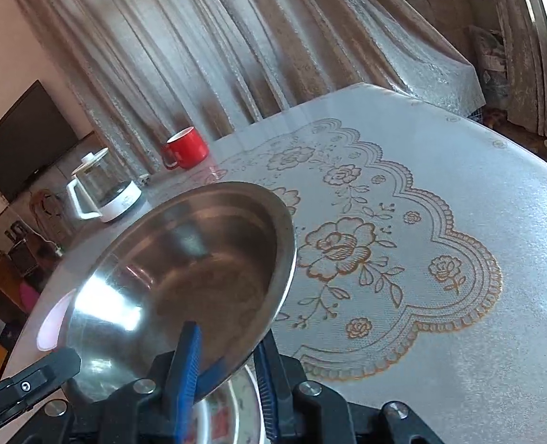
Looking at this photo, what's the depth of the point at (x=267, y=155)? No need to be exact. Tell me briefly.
I'd say 58 centimetres.

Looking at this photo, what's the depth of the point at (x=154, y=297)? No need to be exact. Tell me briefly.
I'd say 20 centimetres.

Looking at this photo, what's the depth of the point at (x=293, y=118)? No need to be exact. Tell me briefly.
I'd say 71 centimetres.

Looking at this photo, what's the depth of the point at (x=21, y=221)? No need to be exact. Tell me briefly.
I'd say 187 centimetres.

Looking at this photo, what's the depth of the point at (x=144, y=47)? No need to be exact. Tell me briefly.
I'd say 144 centimetres.

